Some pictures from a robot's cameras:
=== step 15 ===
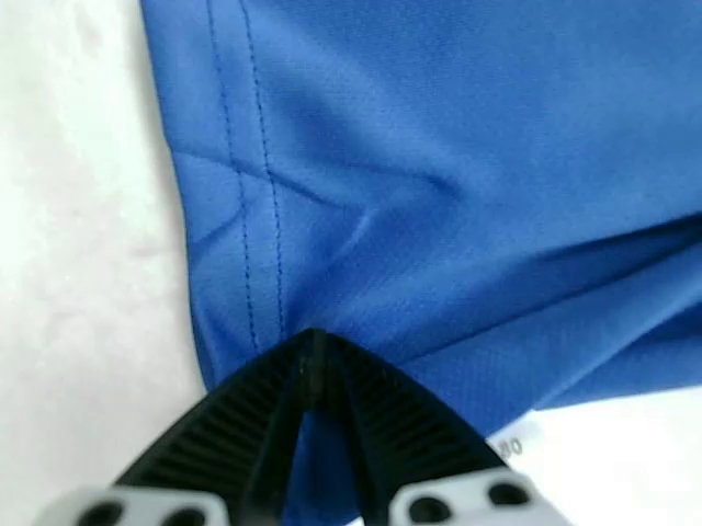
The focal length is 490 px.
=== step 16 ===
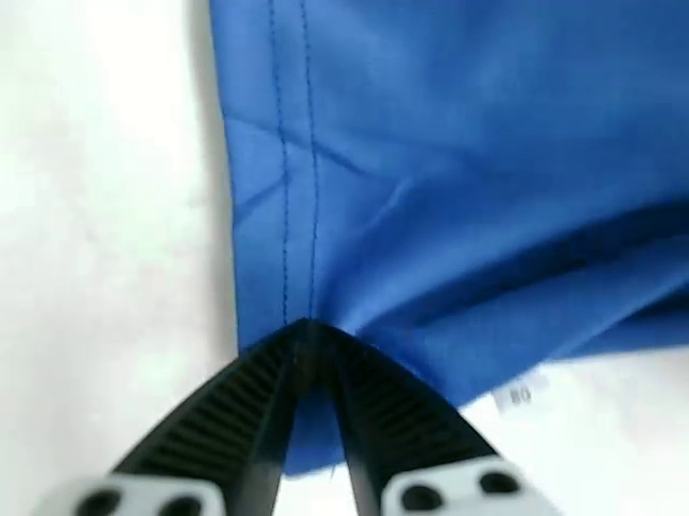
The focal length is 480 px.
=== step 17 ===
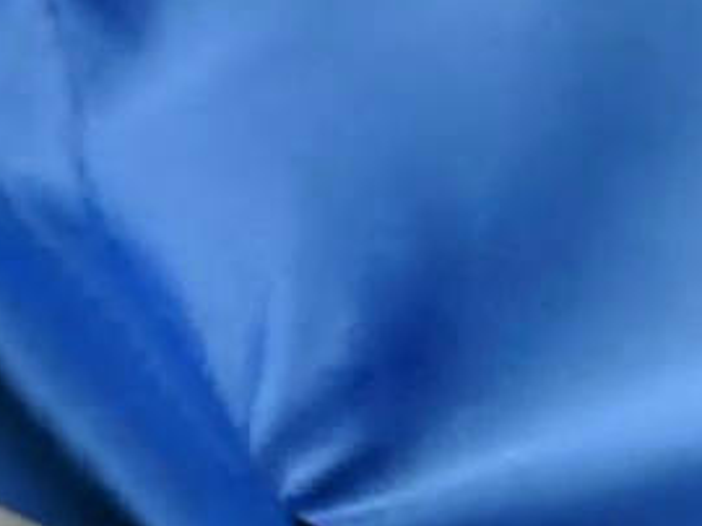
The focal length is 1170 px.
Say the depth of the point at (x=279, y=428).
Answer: 12.8 cm
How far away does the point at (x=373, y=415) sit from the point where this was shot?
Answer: 12.8 cm
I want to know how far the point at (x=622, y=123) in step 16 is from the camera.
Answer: 11.9 cm
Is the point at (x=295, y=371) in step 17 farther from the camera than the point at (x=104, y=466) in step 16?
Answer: no
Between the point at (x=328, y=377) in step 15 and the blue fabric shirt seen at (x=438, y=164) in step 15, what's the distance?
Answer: 5.8 cm
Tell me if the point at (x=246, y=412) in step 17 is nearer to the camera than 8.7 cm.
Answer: no
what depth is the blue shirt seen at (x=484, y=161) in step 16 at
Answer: 12.5 cm
